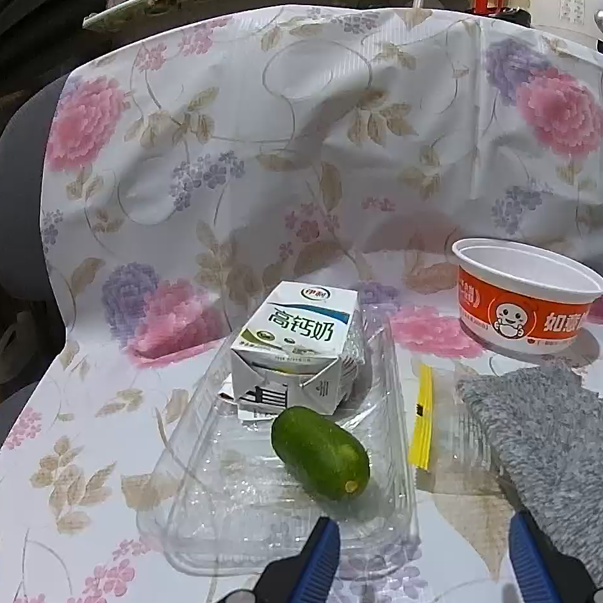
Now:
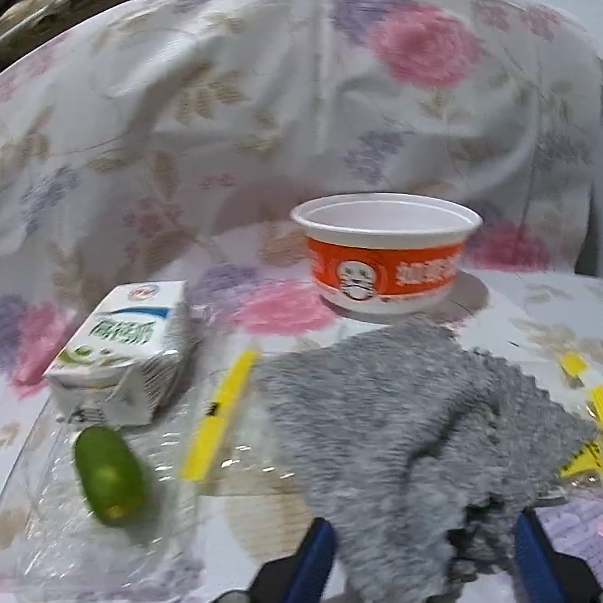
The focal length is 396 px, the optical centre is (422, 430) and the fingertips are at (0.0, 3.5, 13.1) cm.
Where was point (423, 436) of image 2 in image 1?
out of view
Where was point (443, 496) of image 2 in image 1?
out of view
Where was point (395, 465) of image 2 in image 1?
[601, 478]
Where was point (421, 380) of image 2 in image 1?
[582, 418]
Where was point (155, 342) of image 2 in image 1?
[337, 342]
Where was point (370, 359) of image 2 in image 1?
[538, 393]
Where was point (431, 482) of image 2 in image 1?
out of view
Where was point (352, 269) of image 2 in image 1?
[509, 311]
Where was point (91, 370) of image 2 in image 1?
[288, 354]
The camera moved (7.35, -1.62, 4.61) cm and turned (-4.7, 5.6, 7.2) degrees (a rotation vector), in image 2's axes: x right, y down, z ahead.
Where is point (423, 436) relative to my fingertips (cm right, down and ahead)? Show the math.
Match in image 1: out of view, so can't triangulate
Estimated depth ≈ 15.8 cm
Right of the camera = (x - centre x) · depth / focal length = (423 - 422) · 15.8 / 396 = 0.0 cm
Down from the camera = (y - centre y) · depth / focal length = (436 - 430) · 15.8 / 396 = 0.2 cm
Offset = (right, down, depth) - fingertips = (0.0, 0.2, 15.8) - (0.0, 3.5, 13.1) = (0.0, -3.3, 2.7) cm
Would the fingertips close on that exact spot? no
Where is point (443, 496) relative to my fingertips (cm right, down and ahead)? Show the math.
Match in image 1: out of view, so can't triangulate
Estimated depth ≈ 13.6 cm
Right of the camera = (x - centre x) · depth / focal length = (443 - 422) · 13.6 / 396 = 0.7 cm
Down from the camera = (y - centre y) · depth / focal length = (496 - 430) · 13.6 / 396 = 2.3 cm
Offset = (right, down, depth) - fingertips = (0.7, 2.3, 13.6) - (0.0, 3.5, 13.1) = (0.7, -1.2, 0.5) cm
Would the fingertips close on that exact spot? maybe
